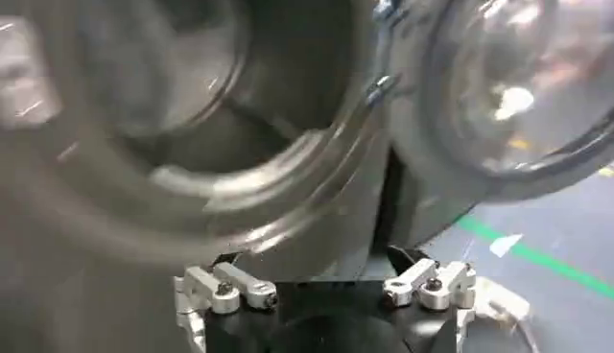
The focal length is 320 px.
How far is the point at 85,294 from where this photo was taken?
362 millimetres

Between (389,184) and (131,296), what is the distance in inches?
24.99

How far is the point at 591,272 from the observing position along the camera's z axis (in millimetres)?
879

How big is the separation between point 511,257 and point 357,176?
63.0 cm

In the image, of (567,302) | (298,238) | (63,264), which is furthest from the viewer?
(567,302)

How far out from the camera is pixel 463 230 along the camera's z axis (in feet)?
3.460

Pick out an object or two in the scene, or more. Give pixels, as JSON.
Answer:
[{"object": "door", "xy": [500, 87]}]

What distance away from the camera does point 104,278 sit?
36.7cm

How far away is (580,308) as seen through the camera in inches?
30.83

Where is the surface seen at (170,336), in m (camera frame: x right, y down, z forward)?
(-0.202, 0.229, 0.462)

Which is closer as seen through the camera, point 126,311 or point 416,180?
point 126,311

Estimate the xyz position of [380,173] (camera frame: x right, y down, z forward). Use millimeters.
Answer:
(162, -17, 707)

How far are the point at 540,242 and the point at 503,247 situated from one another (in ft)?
0.402

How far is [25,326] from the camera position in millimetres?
348

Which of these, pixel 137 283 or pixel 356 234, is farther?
pixel 356 234

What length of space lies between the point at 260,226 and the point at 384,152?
358 mm

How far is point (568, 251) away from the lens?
94.6 cm

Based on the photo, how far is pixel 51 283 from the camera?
0.338 m
